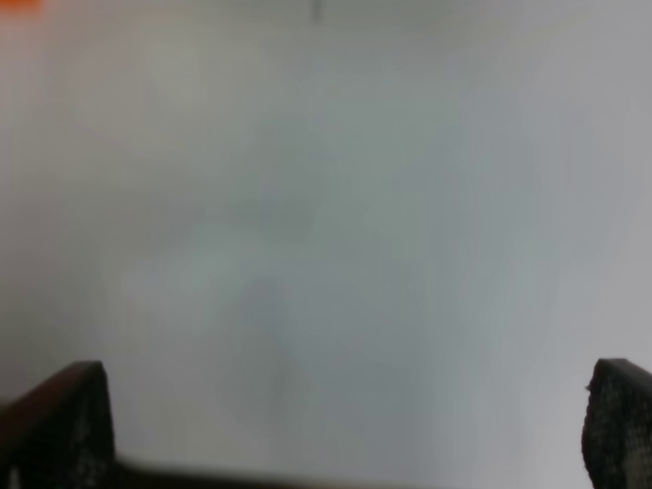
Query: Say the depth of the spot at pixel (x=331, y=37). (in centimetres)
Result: 32.5cm
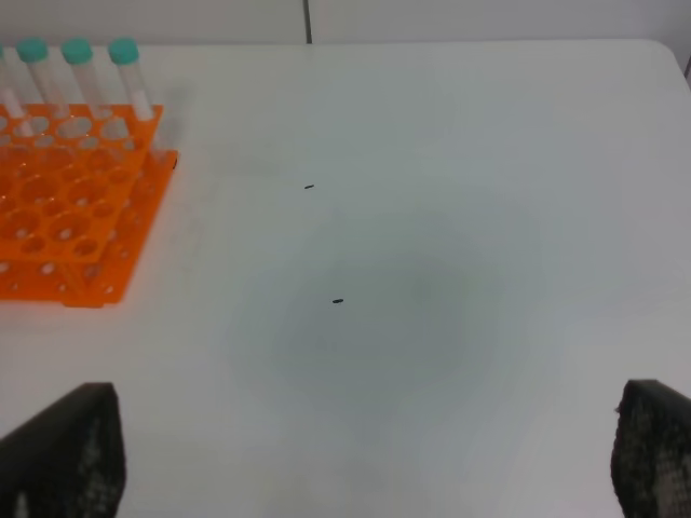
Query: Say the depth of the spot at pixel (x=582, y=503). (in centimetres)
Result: 37.2cm
